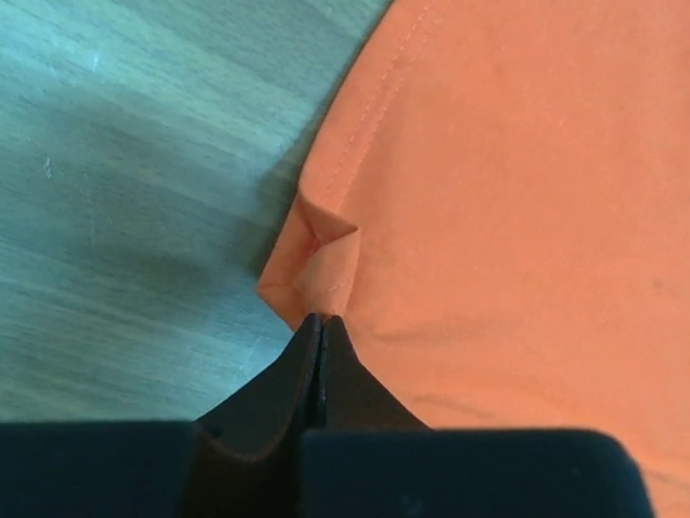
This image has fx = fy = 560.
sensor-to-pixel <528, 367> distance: 242 mm
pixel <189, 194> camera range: 169 mm
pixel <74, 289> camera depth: 162 mm
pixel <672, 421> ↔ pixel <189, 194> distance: 279 mm
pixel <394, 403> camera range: 88 mm
